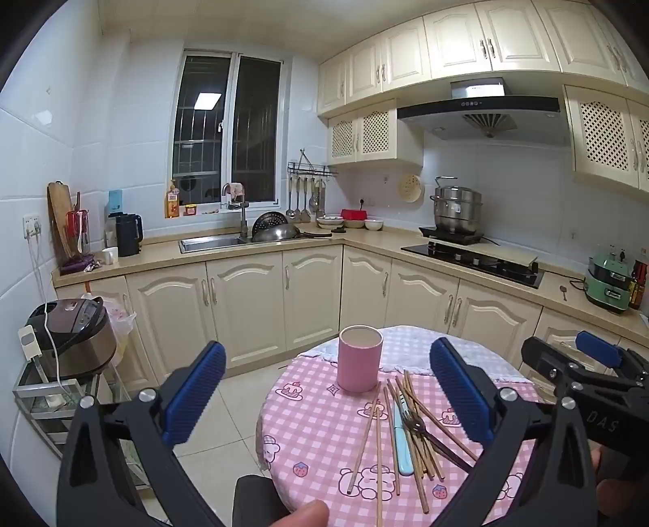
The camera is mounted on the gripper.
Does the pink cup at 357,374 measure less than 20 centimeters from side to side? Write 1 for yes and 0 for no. 1
